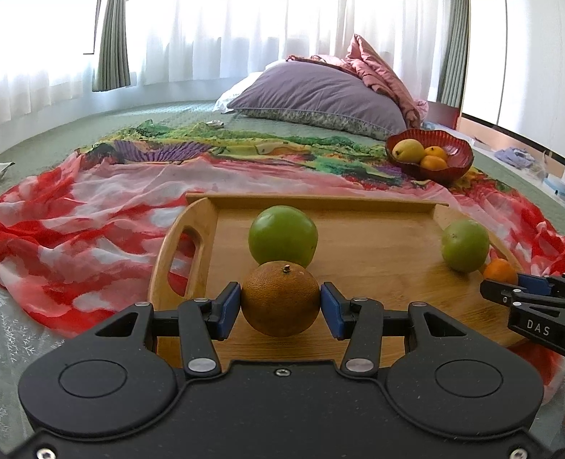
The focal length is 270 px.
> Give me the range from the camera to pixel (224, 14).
115.5 centimeters
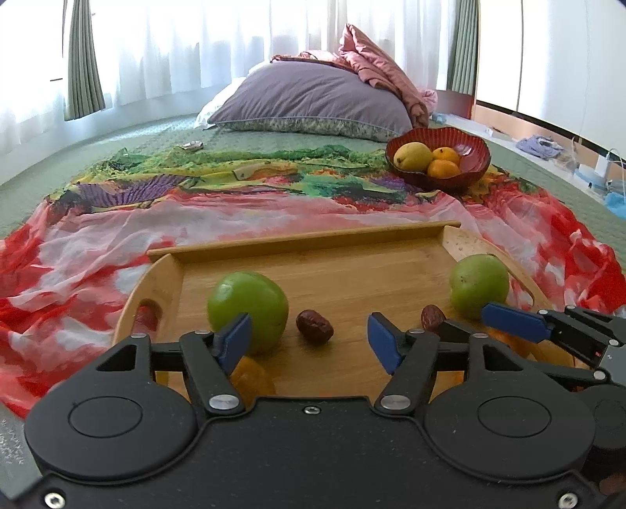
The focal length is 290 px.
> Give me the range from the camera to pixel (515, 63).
94.3 centimeters
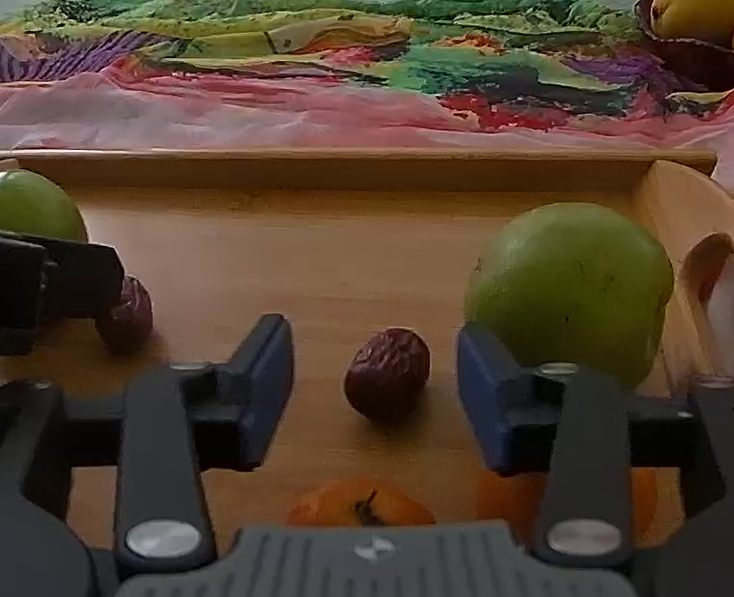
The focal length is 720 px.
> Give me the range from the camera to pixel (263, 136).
40.1 centimeters
